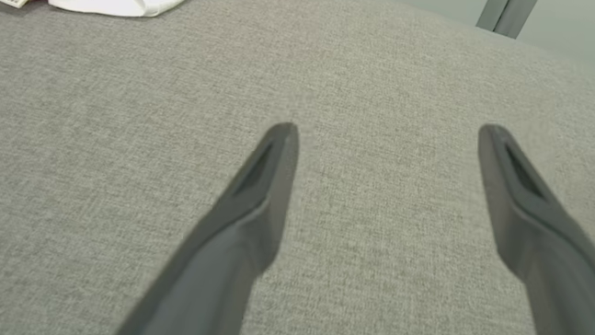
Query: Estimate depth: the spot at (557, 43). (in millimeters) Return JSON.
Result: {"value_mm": 677}
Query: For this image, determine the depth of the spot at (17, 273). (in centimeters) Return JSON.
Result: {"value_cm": 17.9}
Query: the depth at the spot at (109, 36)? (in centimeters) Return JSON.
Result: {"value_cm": 27.4}
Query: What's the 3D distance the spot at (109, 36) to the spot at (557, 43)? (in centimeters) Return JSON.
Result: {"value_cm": 69.2}
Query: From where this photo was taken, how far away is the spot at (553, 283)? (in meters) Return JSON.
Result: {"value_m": 0.066}
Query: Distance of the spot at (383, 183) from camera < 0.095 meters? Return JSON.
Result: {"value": false}
